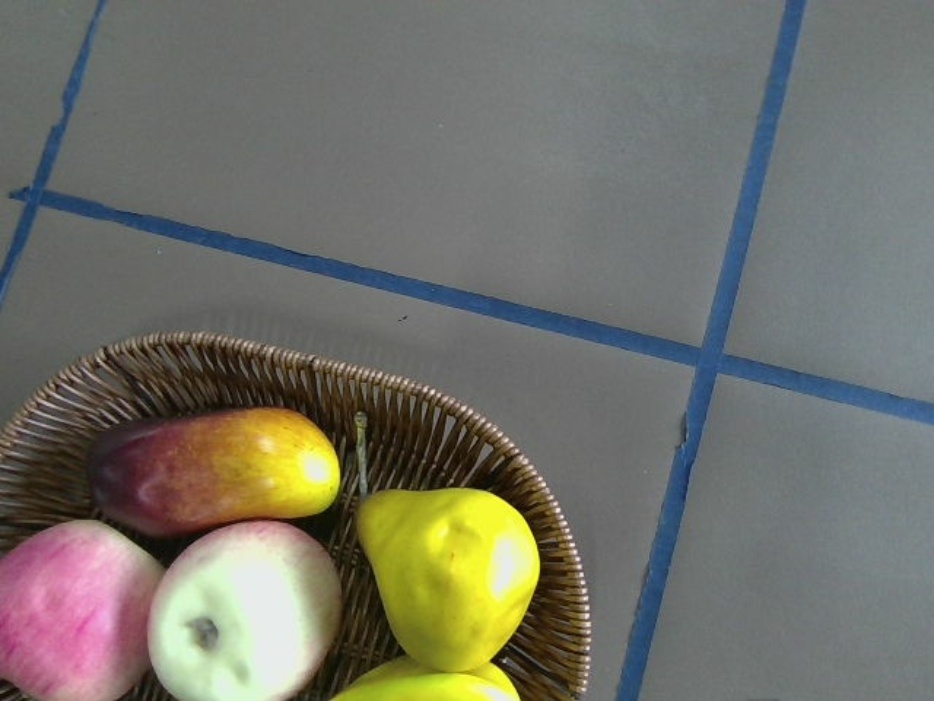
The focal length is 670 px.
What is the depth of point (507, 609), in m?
0.270
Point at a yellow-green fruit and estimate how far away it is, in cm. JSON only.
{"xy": [453, 554], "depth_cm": 26.6}
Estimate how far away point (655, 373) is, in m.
0.344
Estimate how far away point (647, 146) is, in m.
0.361
